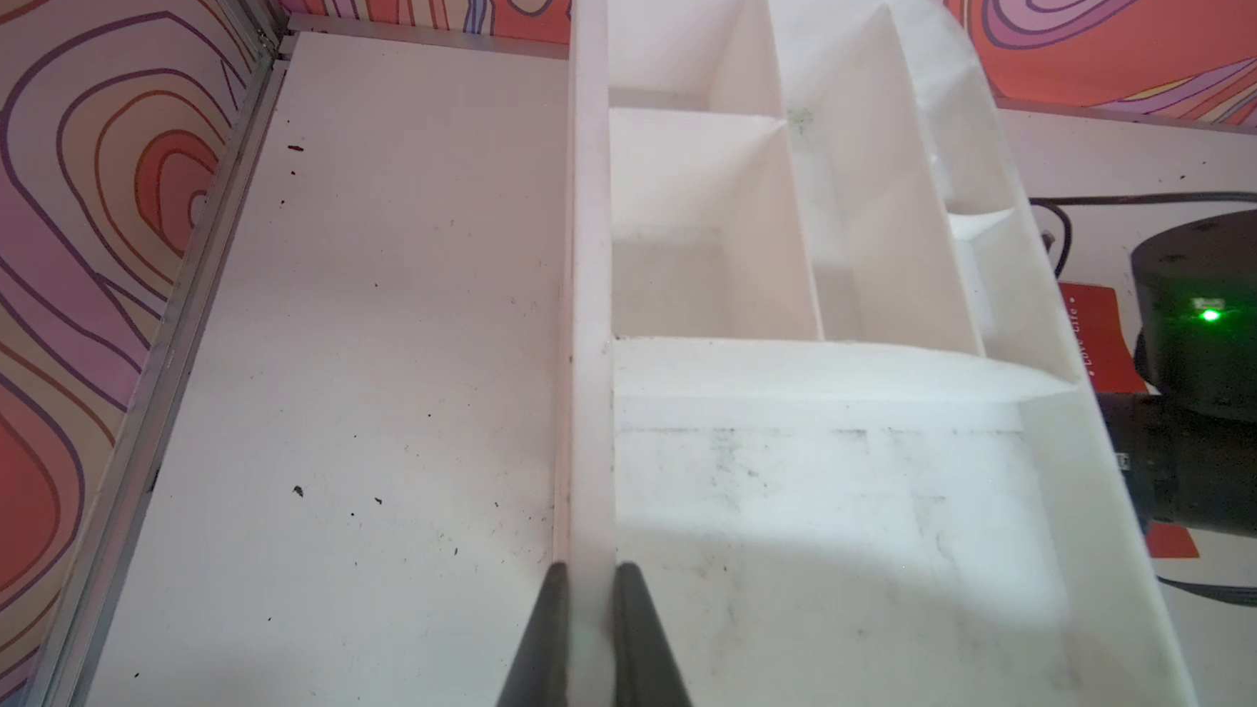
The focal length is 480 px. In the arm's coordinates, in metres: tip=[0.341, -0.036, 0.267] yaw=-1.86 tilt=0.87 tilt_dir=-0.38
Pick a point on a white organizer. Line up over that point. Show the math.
White organizer: pixel (836, 447)
Going straight down, the gripper lands at: (590, 593)
Offset right in the picture ≈ 0.087 m
Offset up in the picture ≈ 0.034 m
Picture right, in the arm's axes = (cos(yaw), sin(yaw)) = (cos(-1.86), sin(-1.86)) = (-0.285, -0.958)
Picture up, in the arm's axes = (-sin(yaw), cos(yaw)) = (0.958, -0.285)
Move = offset right × picture right + offset up × picture up = 0.087 × (-0.285, -0.958) + 0.034 × (0.958, -0.285) = (0.008, -0.093) m
New position = tip + move = (0.341, -0.036) + (0.008, -0.093) = (0.349, -0.129) m
Distance to move = √(0.008² + (-0.093)²) = 0.093 m
Lined up before moving (within 0.02 m)? 0.093 ≥ 0.02, so no
